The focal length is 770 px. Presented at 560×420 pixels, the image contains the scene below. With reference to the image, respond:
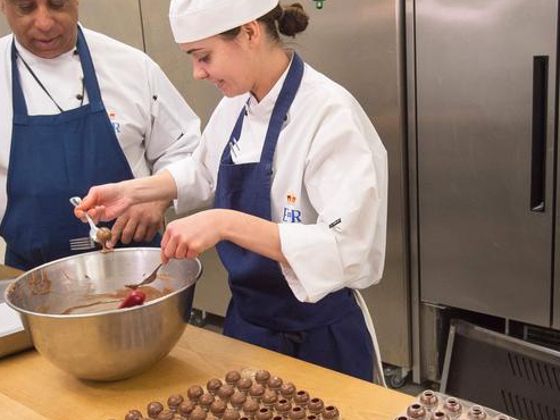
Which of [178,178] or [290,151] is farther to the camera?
[178,178]

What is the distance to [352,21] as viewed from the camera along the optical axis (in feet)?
9.74

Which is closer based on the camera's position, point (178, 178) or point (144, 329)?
point (144, 329)

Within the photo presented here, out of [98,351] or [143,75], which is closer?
[98,351]

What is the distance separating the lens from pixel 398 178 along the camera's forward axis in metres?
3.02

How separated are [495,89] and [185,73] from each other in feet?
4.88

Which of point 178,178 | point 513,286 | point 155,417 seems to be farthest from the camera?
point 513,286

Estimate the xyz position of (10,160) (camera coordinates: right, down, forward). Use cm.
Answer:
(-78, -14, 220)

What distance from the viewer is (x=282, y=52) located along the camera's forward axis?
1727 millimetres

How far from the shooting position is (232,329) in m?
1.95

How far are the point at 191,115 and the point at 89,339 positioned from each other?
3.97ft

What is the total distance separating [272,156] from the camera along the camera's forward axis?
1691 millimetres

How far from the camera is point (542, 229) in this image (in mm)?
2733

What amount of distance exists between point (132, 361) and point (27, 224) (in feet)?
3.05

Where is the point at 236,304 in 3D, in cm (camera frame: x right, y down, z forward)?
(-11, 24, 191)

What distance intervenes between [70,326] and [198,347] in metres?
0.35

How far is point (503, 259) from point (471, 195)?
0.26 m

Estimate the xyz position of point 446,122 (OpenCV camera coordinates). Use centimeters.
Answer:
(61, -32, 285)

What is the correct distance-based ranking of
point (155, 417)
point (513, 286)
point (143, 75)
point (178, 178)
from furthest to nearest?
point (513, 286) > point (143, 75) > point (178, 178) > point (155, 417)

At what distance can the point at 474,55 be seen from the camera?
2.73 meters

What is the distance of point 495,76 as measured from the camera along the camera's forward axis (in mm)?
2702

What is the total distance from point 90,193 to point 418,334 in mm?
1834

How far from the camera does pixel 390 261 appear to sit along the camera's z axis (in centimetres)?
314
